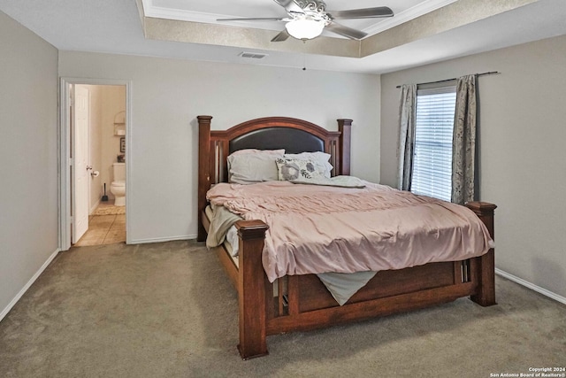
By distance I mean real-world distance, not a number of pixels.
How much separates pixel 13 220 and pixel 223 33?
8.28 feet

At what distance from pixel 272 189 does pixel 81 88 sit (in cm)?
280

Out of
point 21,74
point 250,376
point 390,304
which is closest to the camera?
point 250,376

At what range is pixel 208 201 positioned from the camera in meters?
4.87

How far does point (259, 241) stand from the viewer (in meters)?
2.44

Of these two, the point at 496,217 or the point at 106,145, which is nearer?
the point at 496,217

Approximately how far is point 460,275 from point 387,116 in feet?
10.4

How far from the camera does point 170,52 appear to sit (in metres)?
4.39

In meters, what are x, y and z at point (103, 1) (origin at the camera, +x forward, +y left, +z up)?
(2.74, 1.23, 1.29)

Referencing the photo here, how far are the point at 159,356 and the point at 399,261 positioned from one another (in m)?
1.66

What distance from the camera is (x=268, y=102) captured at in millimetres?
5223

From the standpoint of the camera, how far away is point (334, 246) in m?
2.57

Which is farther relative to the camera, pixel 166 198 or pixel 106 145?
pixel 106 145

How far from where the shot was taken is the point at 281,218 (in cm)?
288

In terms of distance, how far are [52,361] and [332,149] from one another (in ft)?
13.5

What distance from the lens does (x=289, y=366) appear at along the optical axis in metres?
2.34

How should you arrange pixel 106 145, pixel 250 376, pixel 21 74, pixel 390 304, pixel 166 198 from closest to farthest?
pixel 250 376, pixel 390 304, pixel 21 74, pixel 166 198, pixel 106 145

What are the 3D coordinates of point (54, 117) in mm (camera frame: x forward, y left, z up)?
(4246, 2428, 761)

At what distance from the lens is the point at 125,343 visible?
8.43 ft

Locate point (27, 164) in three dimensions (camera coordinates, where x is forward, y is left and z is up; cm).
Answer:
(347, 222, 21)

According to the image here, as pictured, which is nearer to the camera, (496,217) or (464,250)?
(464,250)

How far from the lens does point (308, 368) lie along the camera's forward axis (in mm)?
2309

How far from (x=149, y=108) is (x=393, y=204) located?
3021 mm
